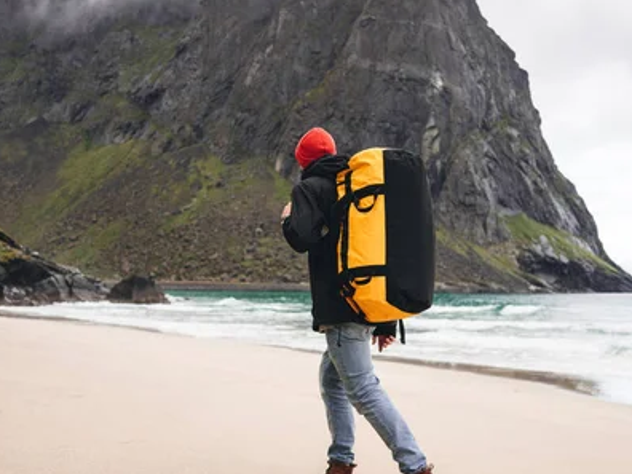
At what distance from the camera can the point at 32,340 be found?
1293 cm

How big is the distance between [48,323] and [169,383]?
15261mm

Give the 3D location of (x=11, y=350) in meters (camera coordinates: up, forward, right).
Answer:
(-1.80, 10.35, -4.83)

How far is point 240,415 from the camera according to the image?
618 cm

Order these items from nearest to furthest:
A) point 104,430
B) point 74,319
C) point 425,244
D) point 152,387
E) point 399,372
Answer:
point 425,244 → point 104,430 → point 152,387 → point 399,372 → point 74,319

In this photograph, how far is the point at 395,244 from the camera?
3.38m

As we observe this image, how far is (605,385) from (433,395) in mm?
4441

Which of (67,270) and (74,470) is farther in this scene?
(67,270)

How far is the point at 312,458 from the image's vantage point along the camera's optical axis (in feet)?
15.7

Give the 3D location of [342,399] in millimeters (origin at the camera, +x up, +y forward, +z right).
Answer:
(-1020, 3937, 170)

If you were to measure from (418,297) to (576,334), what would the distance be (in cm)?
2225

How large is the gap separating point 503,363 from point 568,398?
18.7ft

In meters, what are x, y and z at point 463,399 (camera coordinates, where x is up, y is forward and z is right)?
(-2.18, 8.30, 1.98)

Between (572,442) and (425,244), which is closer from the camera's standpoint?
(425,244)

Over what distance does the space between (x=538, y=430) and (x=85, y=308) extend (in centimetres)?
3662

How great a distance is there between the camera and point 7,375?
724cm

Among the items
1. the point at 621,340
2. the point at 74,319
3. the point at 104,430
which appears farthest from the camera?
the point at 74,319

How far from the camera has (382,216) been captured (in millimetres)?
3404

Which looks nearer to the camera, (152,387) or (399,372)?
(152,387)

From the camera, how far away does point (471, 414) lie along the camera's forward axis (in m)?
7.23

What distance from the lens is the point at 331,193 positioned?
3.67 meters

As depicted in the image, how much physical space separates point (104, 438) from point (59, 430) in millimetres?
374

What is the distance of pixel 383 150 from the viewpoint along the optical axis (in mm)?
3500
